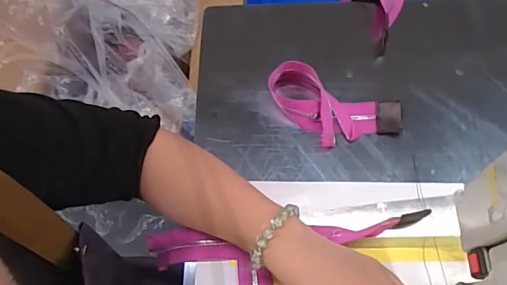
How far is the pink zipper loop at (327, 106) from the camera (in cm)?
46.5
